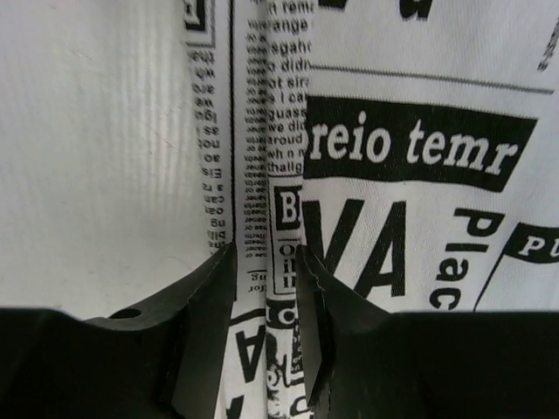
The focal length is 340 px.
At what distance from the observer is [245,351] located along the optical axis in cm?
17.9

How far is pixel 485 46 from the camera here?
0.395ft

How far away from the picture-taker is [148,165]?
13.6cm

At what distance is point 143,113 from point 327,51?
70 mm

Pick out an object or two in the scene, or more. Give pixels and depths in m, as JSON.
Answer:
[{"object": "trousers", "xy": [410, 148], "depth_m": 0.139}]

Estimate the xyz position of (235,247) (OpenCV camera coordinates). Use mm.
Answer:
(-19, 14, 146)

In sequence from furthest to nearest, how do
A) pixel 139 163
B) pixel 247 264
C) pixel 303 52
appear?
pixel 247 264
pixel 139 163
pixel 303 52

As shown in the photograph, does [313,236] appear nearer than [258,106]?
No

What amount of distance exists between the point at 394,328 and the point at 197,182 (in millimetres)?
117

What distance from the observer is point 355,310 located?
7.8 cm

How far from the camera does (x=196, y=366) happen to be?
3.24 inches

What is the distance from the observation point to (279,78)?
0.118m

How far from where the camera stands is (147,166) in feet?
0.445

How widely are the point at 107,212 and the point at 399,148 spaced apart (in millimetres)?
124

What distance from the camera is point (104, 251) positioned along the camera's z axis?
153 mm

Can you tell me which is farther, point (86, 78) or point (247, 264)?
point (247, 264)

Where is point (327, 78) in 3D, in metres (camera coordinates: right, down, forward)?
(0.017, -0.048, 0.119)

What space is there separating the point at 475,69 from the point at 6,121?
0.174m
